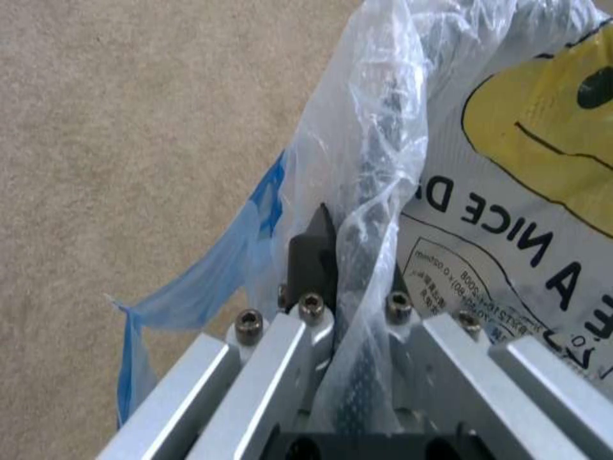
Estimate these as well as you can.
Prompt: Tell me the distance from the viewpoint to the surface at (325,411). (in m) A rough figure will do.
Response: 0.10

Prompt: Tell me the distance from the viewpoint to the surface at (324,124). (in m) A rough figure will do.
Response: 0.14

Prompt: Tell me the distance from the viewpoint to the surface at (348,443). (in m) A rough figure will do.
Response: 0.06

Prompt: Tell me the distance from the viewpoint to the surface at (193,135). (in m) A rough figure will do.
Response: 0.44

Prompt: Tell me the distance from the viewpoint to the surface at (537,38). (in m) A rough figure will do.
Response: 0.14

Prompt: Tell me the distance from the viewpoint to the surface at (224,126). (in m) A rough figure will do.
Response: 0.46

